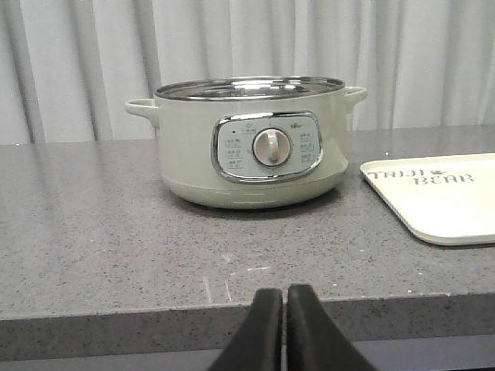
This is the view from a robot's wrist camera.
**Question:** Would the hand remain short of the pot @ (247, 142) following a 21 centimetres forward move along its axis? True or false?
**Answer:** true

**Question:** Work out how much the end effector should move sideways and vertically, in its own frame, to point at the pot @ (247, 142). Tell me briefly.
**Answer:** Go 2.8 centimetres left and 4.5 centimetres down.

